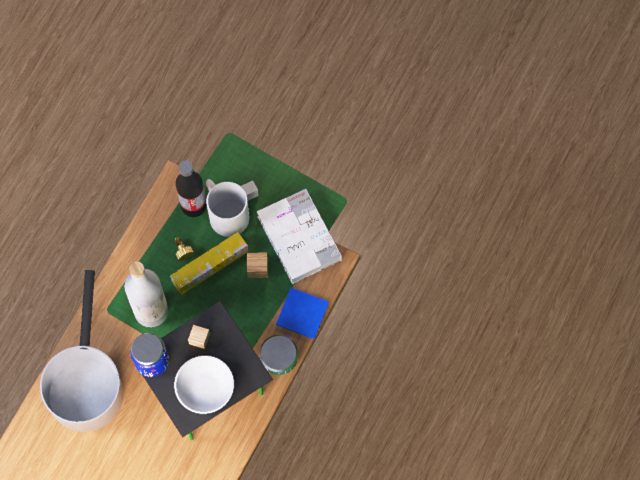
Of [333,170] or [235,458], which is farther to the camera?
[333,170]

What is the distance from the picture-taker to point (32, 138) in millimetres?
4729

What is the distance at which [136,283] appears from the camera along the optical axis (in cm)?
333.1

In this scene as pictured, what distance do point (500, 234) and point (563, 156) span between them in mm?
313

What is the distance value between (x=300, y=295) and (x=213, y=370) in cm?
31.8

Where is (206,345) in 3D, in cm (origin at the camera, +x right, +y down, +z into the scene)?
(-24.1, 22.4, 338.6)

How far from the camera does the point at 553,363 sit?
4.50 metres

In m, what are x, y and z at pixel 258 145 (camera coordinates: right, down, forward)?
(-0.182, -0.280, 4.720)

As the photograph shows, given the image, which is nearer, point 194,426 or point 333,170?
point 194,426

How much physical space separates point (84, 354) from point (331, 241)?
0.60 meters

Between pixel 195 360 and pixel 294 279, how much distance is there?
0.35 meters

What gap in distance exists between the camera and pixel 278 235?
359.1cm

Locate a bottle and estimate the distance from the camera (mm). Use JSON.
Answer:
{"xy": [190, 190], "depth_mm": 3499}

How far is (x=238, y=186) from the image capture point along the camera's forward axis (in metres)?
3.55

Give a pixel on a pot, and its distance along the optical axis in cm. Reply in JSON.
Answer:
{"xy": [82, 378], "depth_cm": 351.3}

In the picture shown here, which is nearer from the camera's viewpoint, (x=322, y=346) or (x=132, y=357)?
(x=132, y=357)

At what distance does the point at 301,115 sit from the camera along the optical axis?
475.2 cm

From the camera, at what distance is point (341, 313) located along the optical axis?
454.8 cm

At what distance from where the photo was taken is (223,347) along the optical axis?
11.105 feet
